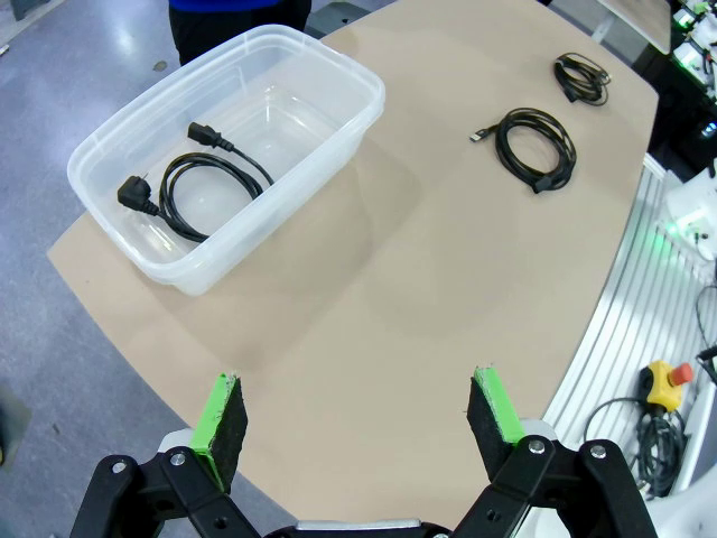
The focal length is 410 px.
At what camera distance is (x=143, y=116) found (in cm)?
39.2

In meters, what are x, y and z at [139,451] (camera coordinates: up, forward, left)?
(-0.556, 1.084, 0.696)

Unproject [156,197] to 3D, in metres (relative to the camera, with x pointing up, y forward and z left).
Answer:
(0.096, 0.447, 0.245)

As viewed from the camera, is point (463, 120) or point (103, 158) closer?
point (103, 158)

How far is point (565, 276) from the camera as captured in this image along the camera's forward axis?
20.09 inches

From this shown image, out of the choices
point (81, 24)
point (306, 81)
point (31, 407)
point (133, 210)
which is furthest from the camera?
point (81, 24)

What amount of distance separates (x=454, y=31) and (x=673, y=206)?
683 mm

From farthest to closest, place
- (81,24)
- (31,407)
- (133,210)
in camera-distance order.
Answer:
(81,24)
(31,407)
(133,210)

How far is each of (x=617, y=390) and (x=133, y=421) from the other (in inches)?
52.15

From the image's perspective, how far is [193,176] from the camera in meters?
0.471

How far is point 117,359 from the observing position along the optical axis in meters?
1.181

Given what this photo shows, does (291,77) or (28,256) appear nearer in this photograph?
(291,77)

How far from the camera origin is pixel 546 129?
0.598 meters

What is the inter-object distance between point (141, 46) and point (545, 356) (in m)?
2.360

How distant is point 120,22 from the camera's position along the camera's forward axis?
6.003 feet

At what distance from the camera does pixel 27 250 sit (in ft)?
4.152

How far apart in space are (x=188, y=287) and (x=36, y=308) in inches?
52.31

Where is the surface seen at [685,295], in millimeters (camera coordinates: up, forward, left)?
(-43, 728, -766)

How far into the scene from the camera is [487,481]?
0.397 m

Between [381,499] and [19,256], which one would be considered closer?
[381,499]

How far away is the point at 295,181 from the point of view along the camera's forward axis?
0.368 m

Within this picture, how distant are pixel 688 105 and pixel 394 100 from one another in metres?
1.828

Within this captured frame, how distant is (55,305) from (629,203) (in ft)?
5.669
